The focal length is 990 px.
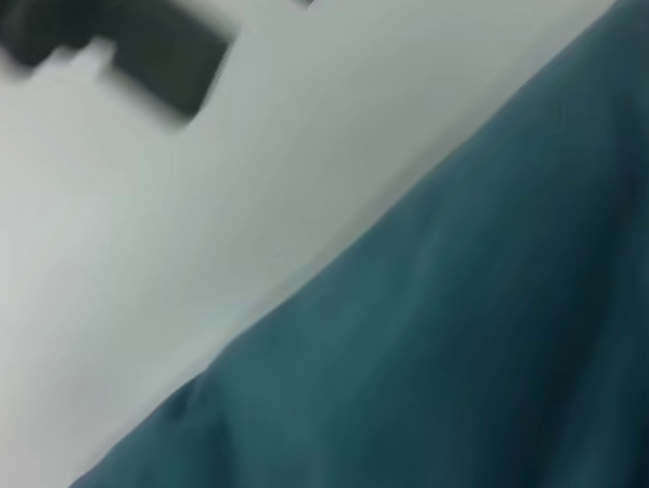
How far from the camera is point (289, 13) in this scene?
405 millimetres

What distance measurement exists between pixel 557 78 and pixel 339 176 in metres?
0.085

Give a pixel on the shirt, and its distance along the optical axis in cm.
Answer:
[534, 406], 30.7 cm

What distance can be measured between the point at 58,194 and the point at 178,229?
0.189 ft

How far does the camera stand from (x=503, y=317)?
0.317 meters

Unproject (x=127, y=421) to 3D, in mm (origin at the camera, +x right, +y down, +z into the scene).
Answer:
(-69, 62, 349)

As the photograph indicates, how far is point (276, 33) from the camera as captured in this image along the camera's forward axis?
403 mm

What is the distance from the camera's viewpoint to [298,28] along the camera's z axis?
0.401 m

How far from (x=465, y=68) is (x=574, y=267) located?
0.300ft

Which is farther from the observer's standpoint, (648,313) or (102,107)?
(102,107)

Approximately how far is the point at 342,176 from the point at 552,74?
0.083 meters

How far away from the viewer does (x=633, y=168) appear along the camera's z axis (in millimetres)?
328

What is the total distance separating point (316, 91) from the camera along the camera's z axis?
15.18 inches

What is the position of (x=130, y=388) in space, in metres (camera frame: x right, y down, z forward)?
(-0.069, 0.052, 0.354)

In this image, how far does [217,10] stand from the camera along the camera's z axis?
417 millimetres

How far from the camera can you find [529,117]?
34.7 centimetres
